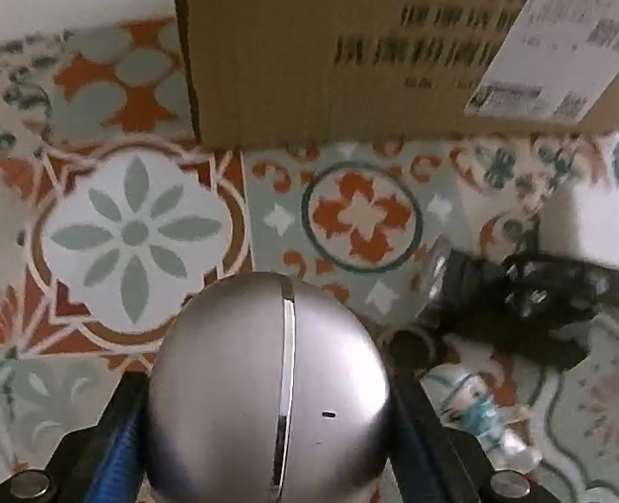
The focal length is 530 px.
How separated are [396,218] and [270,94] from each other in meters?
0.07

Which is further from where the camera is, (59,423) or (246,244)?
(246,244)

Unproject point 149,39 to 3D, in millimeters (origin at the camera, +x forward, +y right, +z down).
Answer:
(269, -87, -117)

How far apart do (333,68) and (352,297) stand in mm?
87

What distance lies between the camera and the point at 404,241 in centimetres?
21.9

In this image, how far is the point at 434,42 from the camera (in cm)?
18.7

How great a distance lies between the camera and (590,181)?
248 millimetres

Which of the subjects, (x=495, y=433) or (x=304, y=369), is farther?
(x=495, y=433)

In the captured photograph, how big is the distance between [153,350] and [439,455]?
0.12m

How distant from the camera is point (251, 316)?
107 millimetres

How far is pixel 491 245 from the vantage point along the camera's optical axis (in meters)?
0.22

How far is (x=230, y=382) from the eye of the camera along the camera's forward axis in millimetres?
100

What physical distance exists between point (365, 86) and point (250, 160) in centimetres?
6.1

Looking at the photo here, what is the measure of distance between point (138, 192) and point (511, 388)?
0.567ft

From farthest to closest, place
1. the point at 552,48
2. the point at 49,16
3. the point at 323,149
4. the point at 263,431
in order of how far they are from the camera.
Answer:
the point at 49,16
the point at 323,149
the point at 552,48
the point at 263,431

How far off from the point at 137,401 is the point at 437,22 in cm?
15.9

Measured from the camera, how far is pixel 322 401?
10.1cm

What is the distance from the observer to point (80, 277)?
197 mm

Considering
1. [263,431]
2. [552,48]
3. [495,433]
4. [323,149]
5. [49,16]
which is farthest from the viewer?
[49,16]

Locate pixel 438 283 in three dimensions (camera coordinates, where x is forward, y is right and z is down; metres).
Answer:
(0.188, 0.046, 0.011)

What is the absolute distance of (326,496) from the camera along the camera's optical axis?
9.7 centimetres

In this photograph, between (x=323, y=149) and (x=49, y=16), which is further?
(x=49, y=16)

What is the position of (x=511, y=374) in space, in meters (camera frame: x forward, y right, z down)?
(0.195, 0.080, 0.048)
